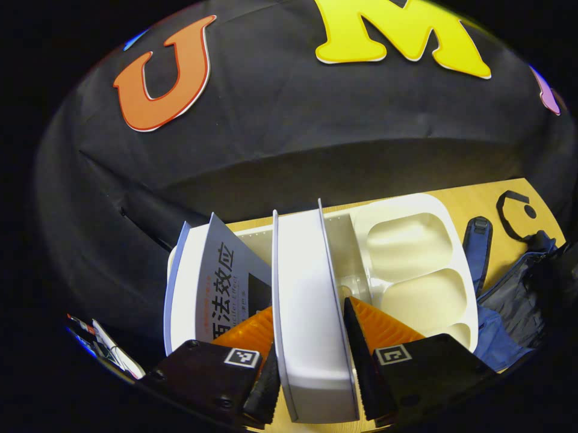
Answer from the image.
Depth of the blue strap located at column 477, row 246 minus depth of the white book located at column 306, row 300 in cm? Answer in JSON.
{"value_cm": 13}
depth from camera for the white bookshelf located at column 412, row 240
I need it in cm. Answer in JSON.
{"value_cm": 16}
depth check: the grey cover located at column 219, row 282 beyond the spot at column 272, row 189? Answer in JSON.
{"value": false}
quick q: the spot at column 318, row 115 farther from cam than the spot at column 277, row 349? Answer in JSON.
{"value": true}
How far is the spot at column 333, row 284 from me, looking through this camera in cm? Answer in JSON.
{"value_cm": 10}
Compare the depth of the spot at column 305, row 344 and the spot at column 429, row 131. Which is farther? Answer in JSON.
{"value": "spot at column 429, row 131"}
